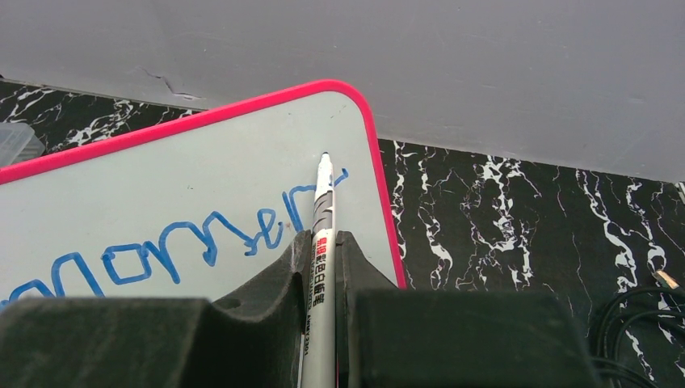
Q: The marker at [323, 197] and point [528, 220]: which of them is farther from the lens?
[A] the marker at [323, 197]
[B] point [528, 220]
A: B
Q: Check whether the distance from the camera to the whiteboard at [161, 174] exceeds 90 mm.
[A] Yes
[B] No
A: A
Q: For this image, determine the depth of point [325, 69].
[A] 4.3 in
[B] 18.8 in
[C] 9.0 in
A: B
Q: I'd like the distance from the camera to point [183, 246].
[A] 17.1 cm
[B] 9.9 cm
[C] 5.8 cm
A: A
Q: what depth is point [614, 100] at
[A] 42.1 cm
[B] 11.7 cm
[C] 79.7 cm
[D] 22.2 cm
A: A
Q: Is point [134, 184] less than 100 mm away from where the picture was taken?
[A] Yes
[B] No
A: B
